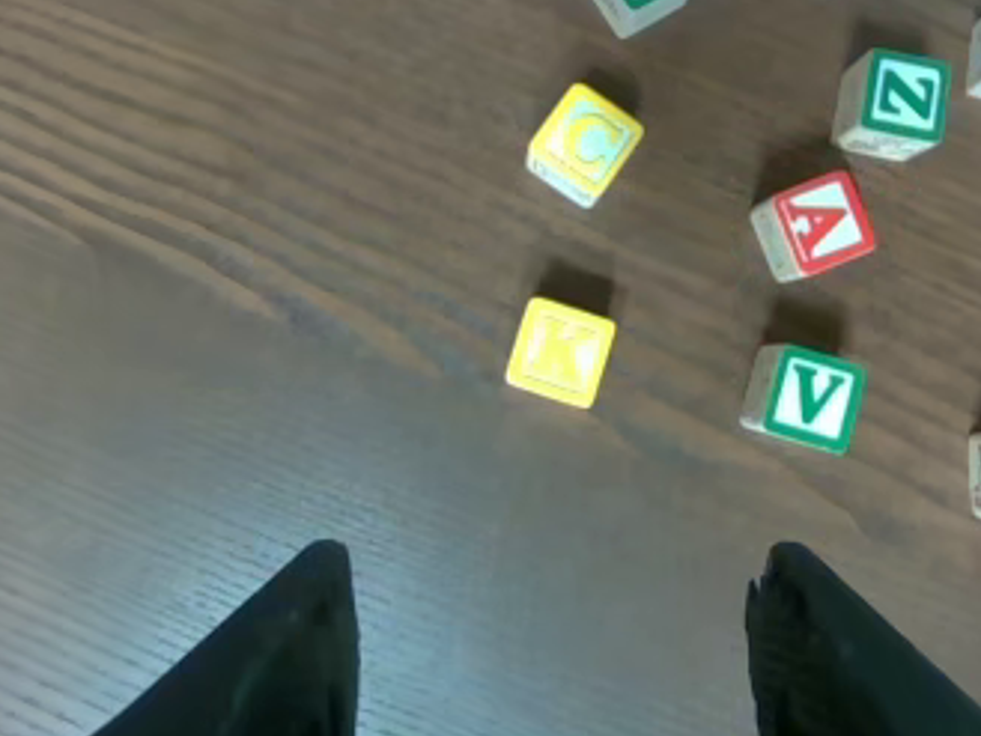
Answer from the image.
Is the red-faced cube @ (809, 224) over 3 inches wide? no
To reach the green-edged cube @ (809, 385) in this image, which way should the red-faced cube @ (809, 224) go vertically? down
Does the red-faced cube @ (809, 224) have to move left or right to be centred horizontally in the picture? left
